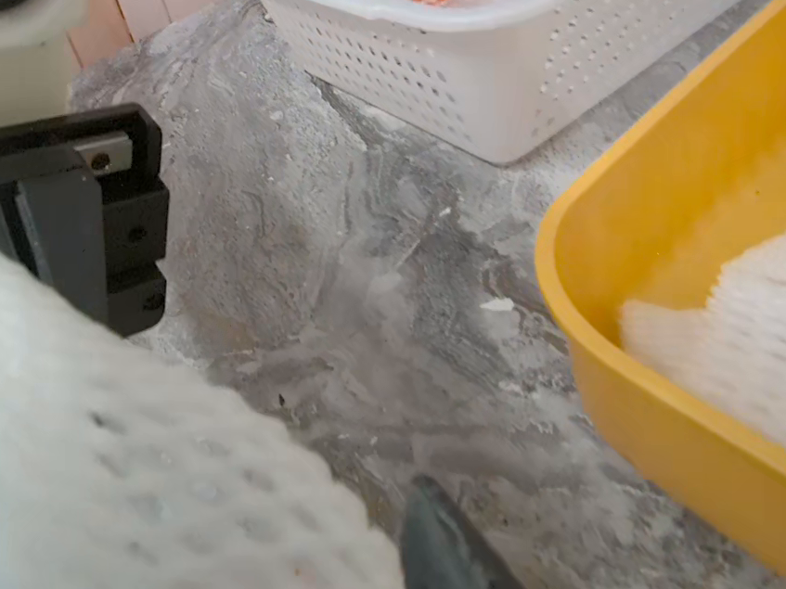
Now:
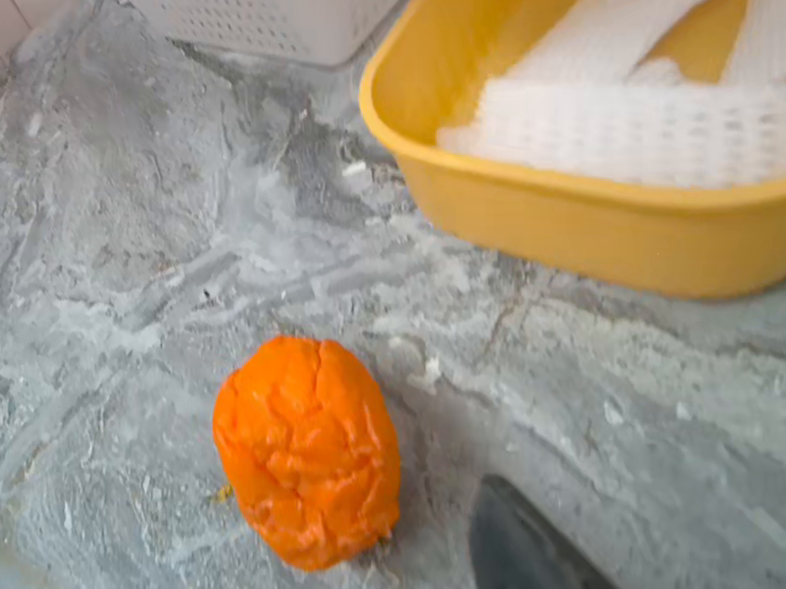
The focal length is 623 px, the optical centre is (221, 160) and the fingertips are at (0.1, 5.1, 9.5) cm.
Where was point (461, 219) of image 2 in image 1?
[639, 442]
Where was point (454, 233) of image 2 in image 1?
[622, 452]
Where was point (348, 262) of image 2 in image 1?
[466, 430]
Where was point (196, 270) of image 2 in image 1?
[276, 363]
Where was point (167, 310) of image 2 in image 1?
[232, 401]
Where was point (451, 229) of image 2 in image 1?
[619, 445]
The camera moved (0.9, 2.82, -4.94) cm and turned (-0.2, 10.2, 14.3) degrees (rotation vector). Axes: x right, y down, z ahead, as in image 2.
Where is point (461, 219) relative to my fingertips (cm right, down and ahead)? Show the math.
Same point in image 1: (639, 442)
Lens distortion: small, but non-square pixels can throw off triangulation
Depth ≈ 24.8 cm
Right of the camera ≈ 9.6 cm
Down from the camera ≈ 2.2 cm
Offset = (right, down, depth) − fingertips = (9.6, 2.2, 24.8) − (0.1, 5.1, 9.5) = (9.5, -2.9, 15.3) cm
Would closing now pinch that exact spot? no
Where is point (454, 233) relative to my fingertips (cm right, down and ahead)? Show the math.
Same point in image 1: (622, 452)
Lens distortion: small
With the camera's turn undone = (622, 452) rotated by (0.2, -10.2, -14.3) degrees = (532, 337)
Shift in y = 337 − 233 = 104 px
Pixels from centre = 337 − 160 = 177 px
Depth = (focal length × move down − pixels from centre × move ahead) / shift = (623 × 2.82 − 177 × (-4.94)) / 104 = (1756.86 − (-874.38)) / 104 = 2631.24 / 104 = 25.3 cm
Right of the camera ≈ 9.5 cm
Down from the camera ≈ 2.8 cm
Offset = (right, down, depth) − fingertips = (9.5, 2.8, 25.3) − (0.1, 5.1, 9.5) = (9.4, -2.3, 15.8) cm
Would closing now pinch that exact spot? no
